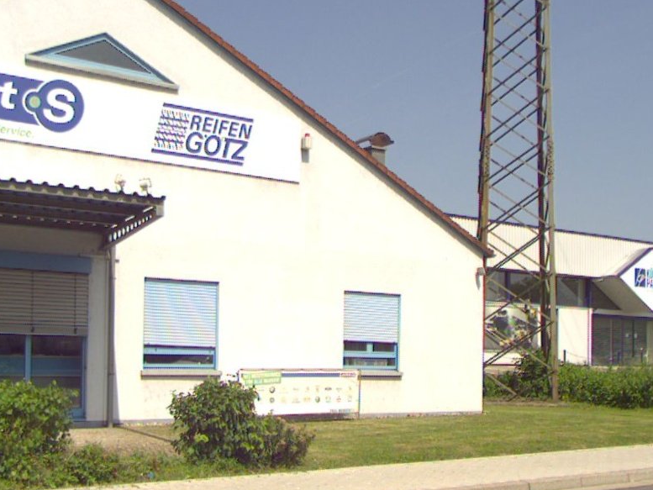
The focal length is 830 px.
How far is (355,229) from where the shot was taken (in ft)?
63.8

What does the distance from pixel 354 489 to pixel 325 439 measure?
12.9 feet

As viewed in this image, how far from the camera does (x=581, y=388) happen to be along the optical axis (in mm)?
27119

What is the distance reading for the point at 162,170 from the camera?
649 inches

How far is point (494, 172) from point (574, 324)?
17.1 m

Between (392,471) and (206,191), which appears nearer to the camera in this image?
(392,471)

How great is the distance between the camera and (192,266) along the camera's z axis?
16715 mm

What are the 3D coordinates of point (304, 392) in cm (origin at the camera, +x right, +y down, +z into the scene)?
(-46, 299, 1738)

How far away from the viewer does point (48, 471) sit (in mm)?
8806

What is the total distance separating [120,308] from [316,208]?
5.26 m

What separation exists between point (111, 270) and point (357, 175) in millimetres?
6577

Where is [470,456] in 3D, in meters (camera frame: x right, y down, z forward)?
(2.01, 2.88, 11.85)

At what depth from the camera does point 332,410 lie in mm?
18432

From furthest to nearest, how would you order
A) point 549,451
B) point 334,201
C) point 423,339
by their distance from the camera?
1. point 423,339
2. point 334,201
3. point 549,451

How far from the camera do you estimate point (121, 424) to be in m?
14.6

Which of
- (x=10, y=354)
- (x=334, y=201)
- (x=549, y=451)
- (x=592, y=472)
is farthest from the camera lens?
(x=334, y=201)

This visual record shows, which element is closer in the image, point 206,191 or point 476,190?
point 206,191

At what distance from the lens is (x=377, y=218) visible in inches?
783

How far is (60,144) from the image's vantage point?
15178 millimetres

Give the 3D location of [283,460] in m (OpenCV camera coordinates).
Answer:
(-0.57, 2.73, 10.78)

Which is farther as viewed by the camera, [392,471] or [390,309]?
[390,309]

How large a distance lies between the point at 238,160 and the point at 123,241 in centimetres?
316

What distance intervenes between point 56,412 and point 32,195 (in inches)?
195
